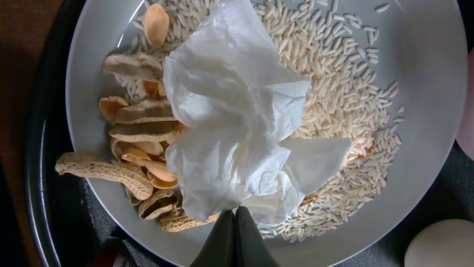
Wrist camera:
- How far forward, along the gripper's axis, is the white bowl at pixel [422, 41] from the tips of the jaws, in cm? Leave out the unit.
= 5.5
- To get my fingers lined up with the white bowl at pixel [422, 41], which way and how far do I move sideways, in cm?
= right 9.2
